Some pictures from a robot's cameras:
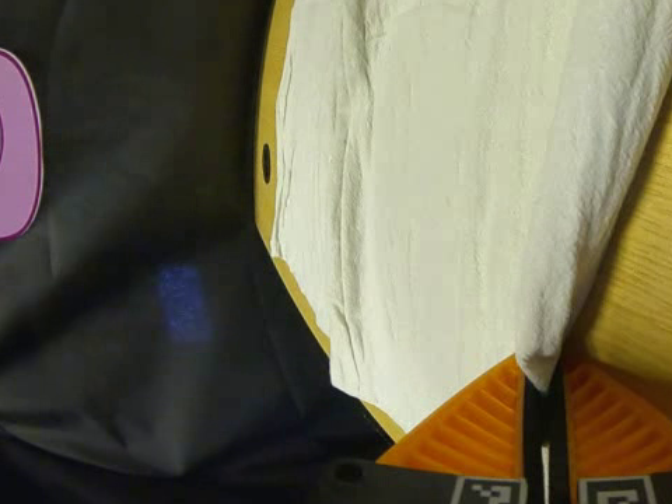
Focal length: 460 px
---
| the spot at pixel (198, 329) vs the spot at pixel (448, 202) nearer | The spot at pixel (448, 202). |
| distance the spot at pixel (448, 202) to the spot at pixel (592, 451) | 12.1 cm. |
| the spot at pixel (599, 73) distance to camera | 8.7 cm. |
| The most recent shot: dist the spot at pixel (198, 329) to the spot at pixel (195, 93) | 38.5 cm. |
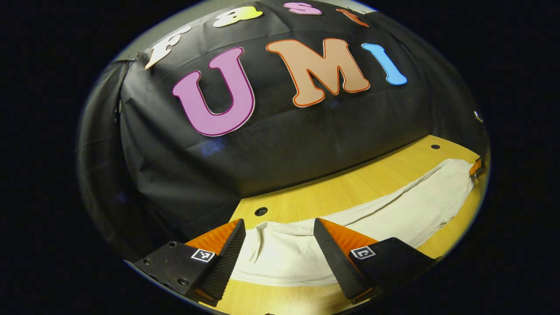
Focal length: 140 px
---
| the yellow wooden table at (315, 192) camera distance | 47.8 cm. |
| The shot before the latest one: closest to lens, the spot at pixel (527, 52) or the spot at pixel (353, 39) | The spot at pixel (527, 52). |
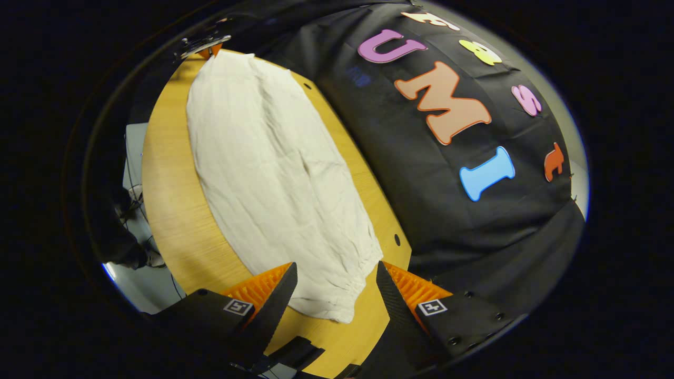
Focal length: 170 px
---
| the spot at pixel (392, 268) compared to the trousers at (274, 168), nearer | The spot at pixel (392, 268). |
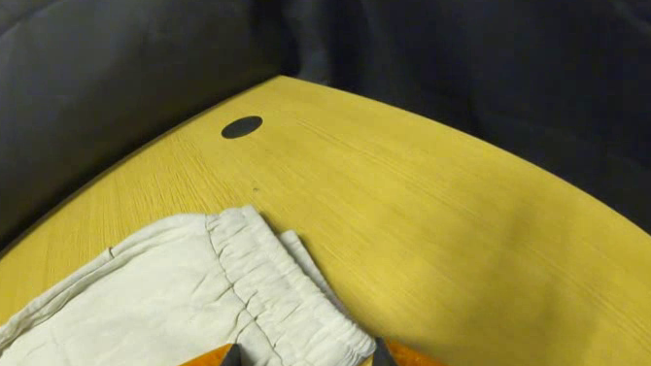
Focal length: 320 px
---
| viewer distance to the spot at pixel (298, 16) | 51.7 cm. |
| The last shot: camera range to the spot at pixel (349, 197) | 23.8 cm. |
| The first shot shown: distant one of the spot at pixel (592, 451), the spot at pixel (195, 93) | The spot at pixel (195, 93). |
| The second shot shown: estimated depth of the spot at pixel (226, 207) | 58.1 cm. |
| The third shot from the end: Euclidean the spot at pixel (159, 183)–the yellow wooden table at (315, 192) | 68.8 cm. |
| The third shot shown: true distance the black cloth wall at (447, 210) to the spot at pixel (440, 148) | 30.6 cm. |
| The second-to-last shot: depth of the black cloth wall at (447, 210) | 62.3 cm. |
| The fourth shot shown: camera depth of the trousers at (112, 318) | 16.0 cm. |
